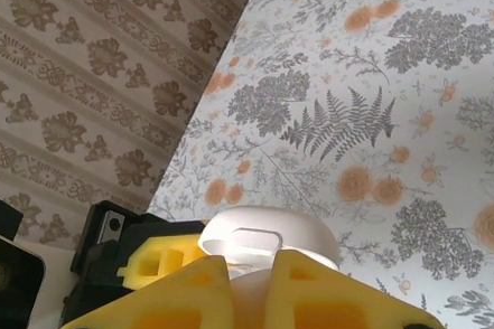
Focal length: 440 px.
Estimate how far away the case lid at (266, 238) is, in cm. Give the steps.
Real span ≈ 4.3 cm
Edge pixels: (199, 238), (335, 238)
Span in the image = 335 − 199 = 136 px
Depth = focal length × real span ÷ span in the image = 440 × 4.3 ÷ 136 = 13.9 cm
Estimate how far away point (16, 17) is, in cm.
64.2
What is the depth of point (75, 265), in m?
0.194
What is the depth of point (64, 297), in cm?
18.5
